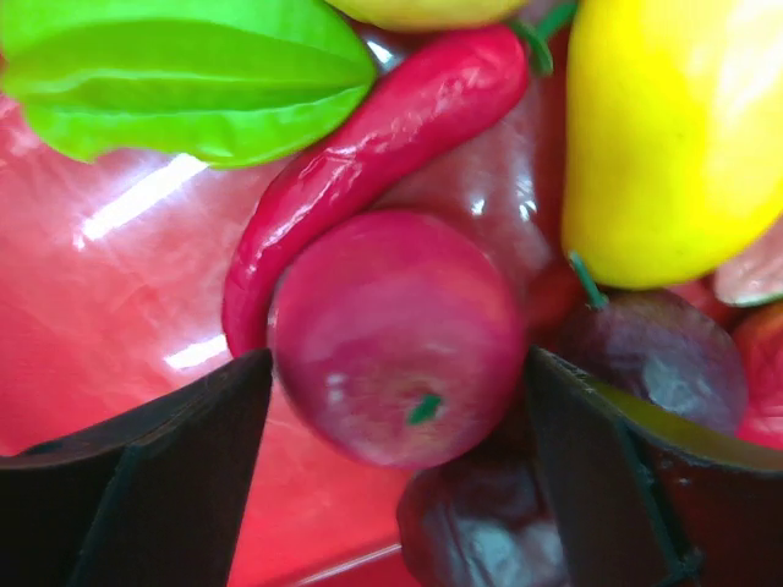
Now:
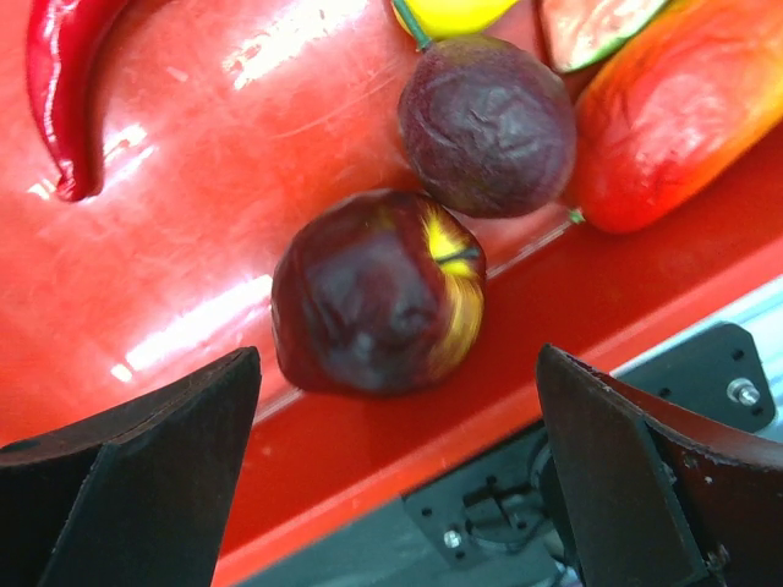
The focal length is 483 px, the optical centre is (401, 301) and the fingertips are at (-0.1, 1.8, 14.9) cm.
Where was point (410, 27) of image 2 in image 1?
[587, 287]
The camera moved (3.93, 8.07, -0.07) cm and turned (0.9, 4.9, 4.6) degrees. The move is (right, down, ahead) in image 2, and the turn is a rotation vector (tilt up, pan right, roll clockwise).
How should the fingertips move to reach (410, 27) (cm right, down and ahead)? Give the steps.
Match in image 1: (587, 287)
Lens distortion: small
Corrected for the turn = (587, 287) rotated by (-0.9, -4.9, -4.6) degrees = (540, 282)
Shift in y = 282 − 27 = 255 px
Pixels from centre = 282 − 301 = -19 px
Depth = (focal length × move down − pixels from centre × move ahead) / shift = (483 × 8.07 − (-19) × (-0.07)) / 255 = (3897.81 − 1.33) / 255 = 3896.48 / 255 = 15.3 cm
Right of the camera = (x − centre x) × depth / focal length = (410 − 401) × 15.3 / 483 = 0.3 cm
Down from the camera = (y − centre y) × depth / focal length = (27 − 301) × 15.3 / 483 = -8.7 cm
Offset = (right, down, depth) − fingertips = (0.3, -8.7, 15.3) − (-0.1, 1.8, 14.9) = (0.4, -10.5, 0.4) cm
Between the fingers? no
